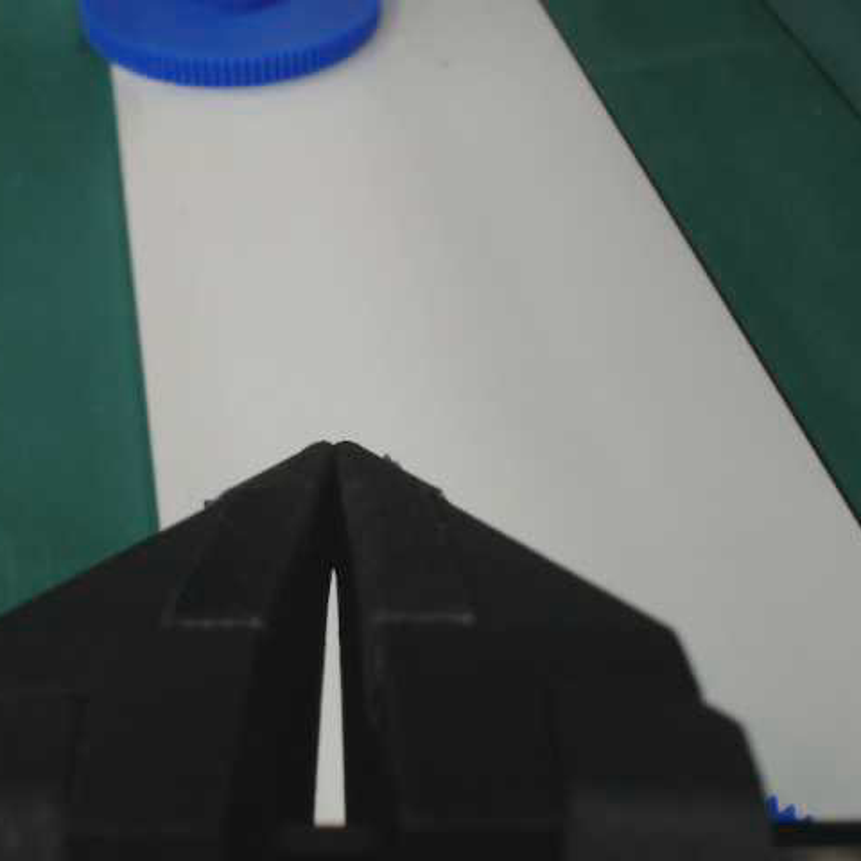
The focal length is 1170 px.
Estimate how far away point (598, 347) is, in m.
0.418
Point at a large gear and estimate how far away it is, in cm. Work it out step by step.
Position in the image: (232, 36)
Edge pixels: (90, 43), (365, 43)
Apparent size = 365 - 90 = 275 px
Real size ~ 12.8 cm
Depth = focal length * real size / apparent size = 1170 * 12.8 / 275 = 54.5 cm
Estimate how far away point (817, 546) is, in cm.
35.9
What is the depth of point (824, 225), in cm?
46.8
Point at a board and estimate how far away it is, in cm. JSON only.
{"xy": [456, 269], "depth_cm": 44.6}
